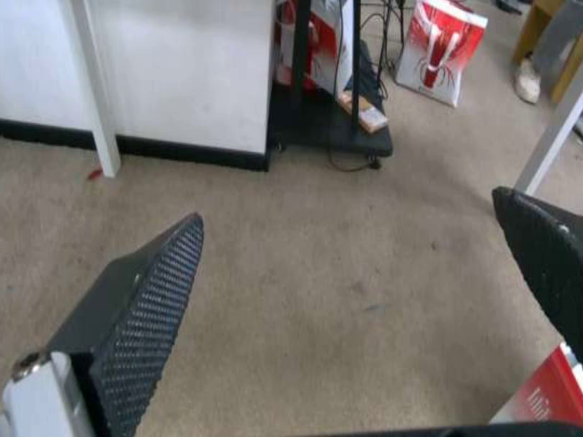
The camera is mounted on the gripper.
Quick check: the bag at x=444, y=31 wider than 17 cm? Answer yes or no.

yes

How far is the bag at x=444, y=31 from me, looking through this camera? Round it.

It's 143 cm away.

